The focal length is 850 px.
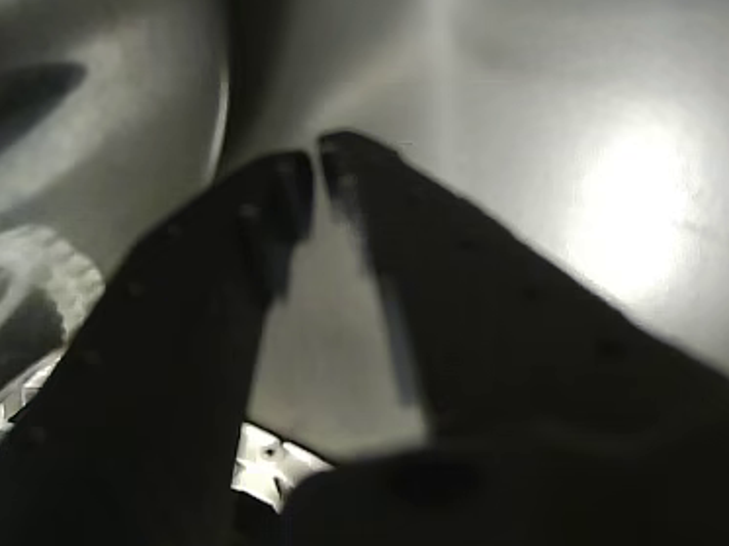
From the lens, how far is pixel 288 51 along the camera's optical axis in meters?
0.165

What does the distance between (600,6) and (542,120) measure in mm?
25

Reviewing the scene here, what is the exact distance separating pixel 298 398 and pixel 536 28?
0.142 meters

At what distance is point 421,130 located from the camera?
158mm

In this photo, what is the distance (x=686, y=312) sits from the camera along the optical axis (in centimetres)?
14.6

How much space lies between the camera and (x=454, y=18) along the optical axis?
0.453ft

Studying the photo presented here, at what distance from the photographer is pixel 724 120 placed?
120 mm

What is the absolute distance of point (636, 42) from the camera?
0.398ft

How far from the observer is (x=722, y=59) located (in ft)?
0.375

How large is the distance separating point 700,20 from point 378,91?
0.215ft

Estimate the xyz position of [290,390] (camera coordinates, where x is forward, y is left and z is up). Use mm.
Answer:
(241, 21, -34)

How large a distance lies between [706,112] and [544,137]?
31mm

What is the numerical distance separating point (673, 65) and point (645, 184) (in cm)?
2.3

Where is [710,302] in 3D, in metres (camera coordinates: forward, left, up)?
(0.142, -0.062, -0.006)

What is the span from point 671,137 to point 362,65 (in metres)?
0.060

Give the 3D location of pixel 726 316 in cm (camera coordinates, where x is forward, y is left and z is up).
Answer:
(14.1, -6.5, -0.8)

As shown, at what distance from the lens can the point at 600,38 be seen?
0.409ft

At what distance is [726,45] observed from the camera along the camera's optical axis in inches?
4.43
